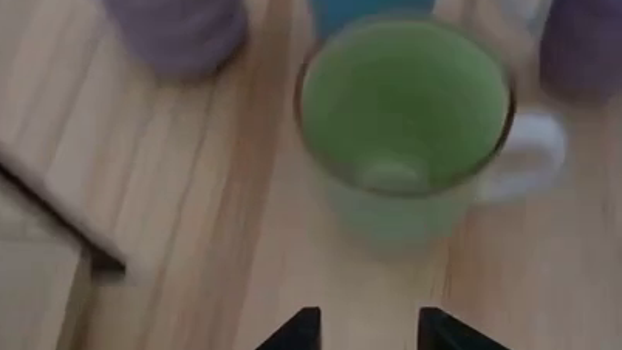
In image coordinates where x increases rightward, what sign, positive or negative, does the horizontal displacement from the green mug to the pale handle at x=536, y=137 have?
Answer:
positive
If a tool sweeps the green mug rightward in the camera image, does the green mug get closer to the pale handle?
Answer:
yes
